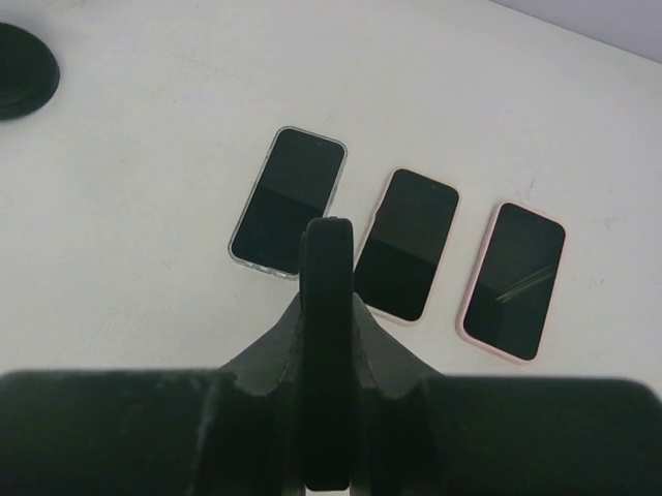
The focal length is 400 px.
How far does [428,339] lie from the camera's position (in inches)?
14.08

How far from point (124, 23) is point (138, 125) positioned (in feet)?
0.461

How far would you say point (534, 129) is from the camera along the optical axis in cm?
44.9

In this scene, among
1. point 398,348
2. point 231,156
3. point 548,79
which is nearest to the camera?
point 398,348

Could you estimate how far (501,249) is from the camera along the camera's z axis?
1.257 feet

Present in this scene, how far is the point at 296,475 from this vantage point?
0.286ft

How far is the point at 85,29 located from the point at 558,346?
0.587 meters

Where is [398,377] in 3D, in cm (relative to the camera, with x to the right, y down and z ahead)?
(1.2, 2.3, 7.3)

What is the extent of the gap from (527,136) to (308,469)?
449mm

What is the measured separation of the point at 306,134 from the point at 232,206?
105 mm

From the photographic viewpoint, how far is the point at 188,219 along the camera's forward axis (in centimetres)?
37.6

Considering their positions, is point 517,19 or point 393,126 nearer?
point 393,126

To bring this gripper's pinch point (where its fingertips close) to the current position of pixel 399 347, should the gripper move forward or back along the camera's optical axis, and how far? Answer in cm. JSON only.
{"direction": "back", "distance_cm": 5.6}

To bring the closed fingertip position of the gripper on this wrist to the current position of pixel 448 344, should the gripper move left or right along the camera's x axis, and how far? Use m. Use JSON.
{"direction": "right", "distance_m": 0.105}

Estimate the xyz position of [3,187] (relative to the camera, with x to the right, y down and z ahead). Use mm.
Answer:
(-304, -61, 370)

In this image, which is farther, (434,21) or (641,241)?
(434,21)

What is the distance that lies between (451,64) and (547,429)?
51.2 centimetres

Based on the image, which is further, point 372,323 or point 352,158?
point 352,158

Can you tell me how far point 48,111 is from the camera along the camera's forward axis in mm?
401

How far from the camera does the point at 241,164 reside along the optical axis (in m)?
0.400

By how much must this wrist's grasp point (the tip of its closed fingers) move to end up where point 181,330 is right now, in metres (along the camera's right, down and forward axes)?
(-0.127, 0.048, 0.192)

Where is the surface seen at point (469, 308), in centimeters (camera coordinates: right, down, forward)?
(12.3, 5.0, 36.2)

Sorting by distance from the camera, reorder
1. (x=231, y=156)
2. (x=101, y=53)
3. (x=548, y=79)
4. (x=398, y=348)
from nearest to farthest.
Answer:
1. (x=398, y=348)
2. (x=231, y=156)
3. (x=101, y=53)
4. (x=548, y=79)

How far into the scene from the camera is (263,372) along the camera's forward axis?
3.05 inches

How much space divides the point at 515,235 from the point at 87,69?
472 millimetres

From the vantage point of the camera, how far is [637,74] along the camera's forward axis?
0.492m

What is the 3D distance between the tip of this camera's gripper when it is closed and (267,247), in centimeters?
22.4
